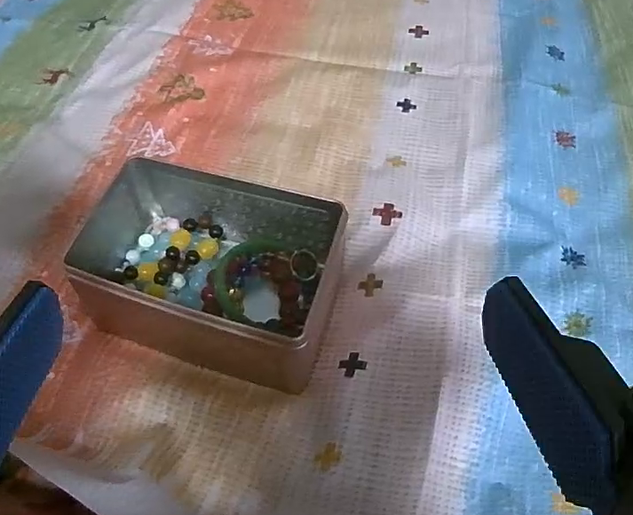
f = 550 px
Query: What distance separates the surface at <211, 130> from the camera?
A: 87.9 cm B: 41.7 cm C: 127.7 cm D: 60.5 cm
Result: B
Query: What depth does the camera see the surface at <566, 51> at?
A: 103.9 cm B: 47.5 cm
Result: B
Query: please estimate depth for the surface at <166, 460>
A: 16.4 cm B: 26.6 cm
Result: B
Query: Tell me: the surface at <350, 405> or the surface at <614, 134>, which is nearer the camera?
A: the surface at <350, 405> B: the surface at <614, 134>
Result: A
Query: how far apart the surface at <614, 134> and the surface at <566, 51>
A: 23.5 cm B: 11.4 cm
Result: B
Query: What's the range from the camera to the surface at <179, 309>?
A: 26.2 cm B: 14.5 cm
Result: A
Query: At what distance from the camera does the surface at <379, 507> appear?
A: 25.8 cm B: 16.0 cm
Result: A
